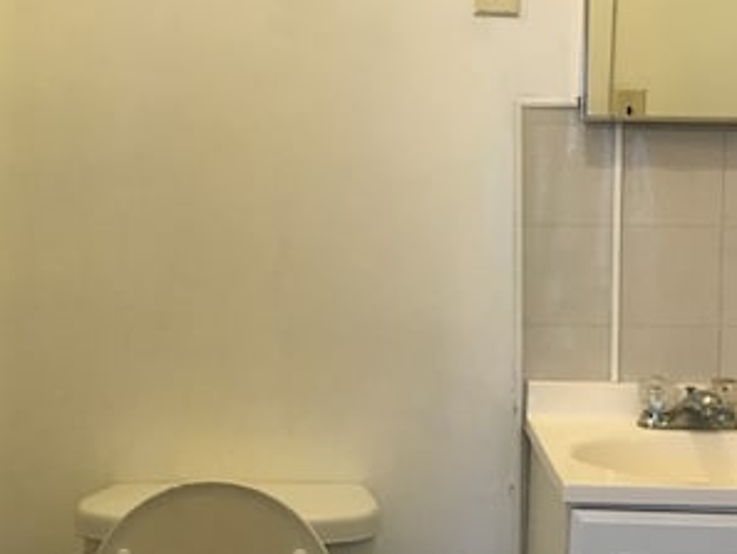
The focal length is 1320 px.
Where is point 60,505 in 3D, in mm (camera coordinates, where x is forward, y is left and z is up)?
(2060, 469, -349)

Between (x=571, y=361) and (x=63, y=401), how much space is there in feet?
2.55

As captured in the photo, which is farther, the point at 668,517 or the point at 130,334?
the point at 130,334

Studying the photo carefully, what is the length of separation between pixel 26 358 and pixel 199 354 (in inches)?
10.3

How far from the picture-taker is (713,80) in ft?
6.40

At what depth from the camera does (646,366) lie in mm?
2004

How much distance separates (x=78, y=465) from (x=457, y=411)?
586 millimetres

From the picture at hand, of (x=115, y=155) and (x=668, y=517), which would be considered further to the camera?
(x=115, y=155)

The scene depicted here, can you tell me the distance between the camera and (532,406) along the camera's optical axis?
200cm

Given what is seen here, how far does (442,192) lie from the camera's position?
2001 millimetres

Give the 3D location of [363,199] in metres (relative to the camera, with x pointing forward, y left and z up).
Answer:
(2.01, 0.01, 0.12)

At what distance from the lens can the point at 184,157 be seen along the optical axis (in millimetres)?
2014

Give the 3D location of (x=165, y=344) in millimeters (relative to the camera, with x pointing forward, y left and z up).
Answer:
(2037, 308, -102)

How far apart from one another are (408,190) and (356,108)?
0.48 ft

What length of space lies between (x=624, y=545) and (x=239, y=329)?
72 centimetres

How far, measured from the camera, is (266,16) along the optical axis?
1.99 meters

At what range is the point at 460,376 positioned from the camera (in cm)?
202

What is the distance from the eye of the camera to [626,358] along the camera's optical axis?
200 centimetres

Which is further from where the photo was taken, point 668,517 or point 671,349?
point 671,349

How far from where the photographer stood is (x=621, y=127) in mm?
1979

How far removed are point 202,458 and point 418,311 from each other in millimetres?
401
